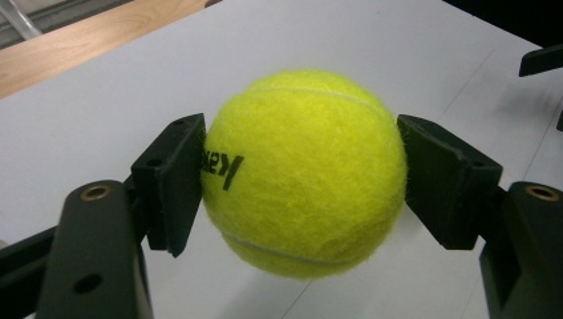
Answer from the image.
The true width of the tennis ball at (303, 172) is 7 cm.
